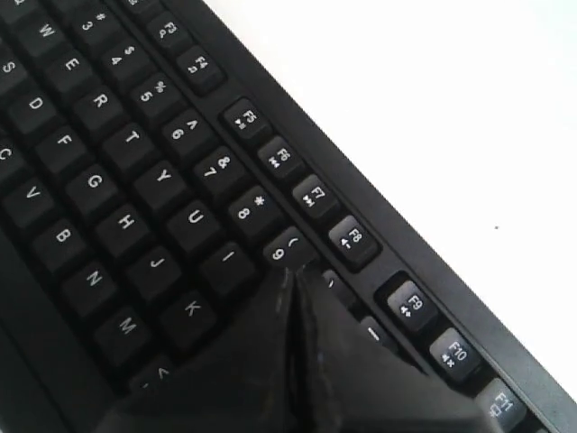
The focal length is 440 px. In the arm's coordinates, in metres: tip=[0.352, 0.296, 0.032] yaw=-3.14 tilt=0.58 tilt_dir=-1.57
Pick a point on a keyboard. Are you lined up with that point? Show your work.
Keyboard: at (165, 175)
Spot straight below the gripper: (290, 318)
Gap right in the image: about -0.045 m
Gap up in the image: about 0.048 m
Image right, in the arm's axes = (cos(yaw), sin(yaw)) = (cos(-3.14), sin(-3.14)) = (-1.000, -0.002)
Image up, in the arm's axes = (-sin(yaw), cos(yaw)) = (0.002, -1.000)
Move = gap right * image right + gap up * image up = -0.045 * (-1.000, -0.002) + 0.048 * (0.002, -1.000) = (0.045, -0.048) m
Target = tip + move = (0.352, 0.296) + (0.045, -0.048) = (0.397, 0.248) m
Distance to move = sqrt(0.045^2 + (-0.048)^2) = 0.066 m
Lined up (within 0.02 m)? 0.066 >= 0.02, so no
